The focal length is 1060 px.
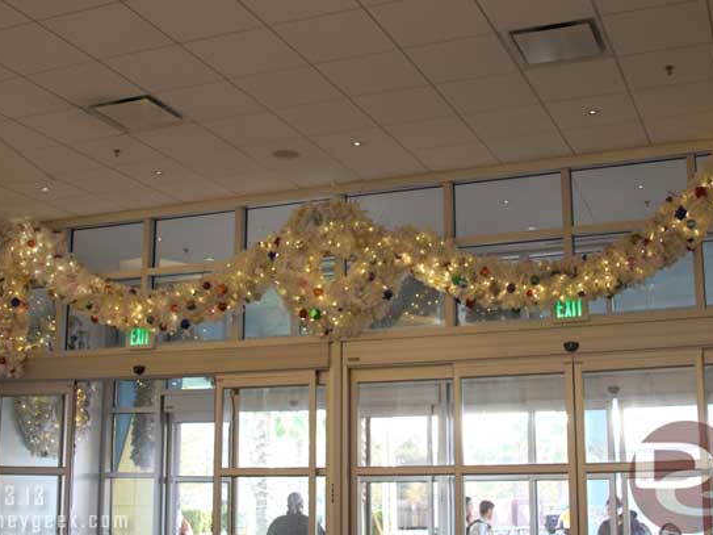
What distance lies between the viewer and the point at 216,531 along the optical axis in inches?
346

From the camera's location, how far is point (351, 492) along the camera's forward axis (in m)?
8.51

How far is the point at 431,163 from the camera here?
8.49 m

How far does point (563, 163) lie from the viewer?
8.30 metres

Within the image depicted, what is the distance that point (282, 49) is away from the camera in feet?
20.5

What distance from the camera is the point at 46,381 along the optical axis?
10066mm

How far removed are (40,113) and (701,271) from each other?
4.84 meters

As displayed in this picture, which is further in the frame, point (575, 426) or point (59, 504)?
point (59, 504)

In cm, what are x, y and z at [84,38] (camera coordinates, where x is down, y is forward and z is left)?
(-131, 611, 156)

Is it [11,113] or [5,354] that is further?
[5,354]

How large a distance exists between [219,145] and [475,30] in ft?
8.62

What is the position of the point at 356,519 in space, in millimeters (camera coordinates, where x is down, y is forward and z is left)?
(2004, 8461, 0)

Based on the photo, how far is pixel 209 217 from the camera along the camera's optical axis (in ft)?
32.0

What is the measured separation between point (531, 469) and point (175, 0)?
4389 mm

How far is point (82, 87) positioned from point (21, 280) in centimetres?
381

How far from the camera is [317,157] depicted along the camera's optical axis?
8264 millimetres

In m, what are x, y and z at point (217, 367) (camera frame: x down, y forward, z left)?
(0.86, 9.19, 1.20)

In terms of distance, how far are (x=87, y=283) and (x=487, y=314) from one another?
3.72 meters

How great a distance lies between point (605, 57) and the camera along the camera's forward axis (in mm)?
6358

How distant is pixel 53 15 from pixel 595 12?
116 inches

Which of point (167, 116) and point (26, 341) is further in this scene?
point (26, 341)
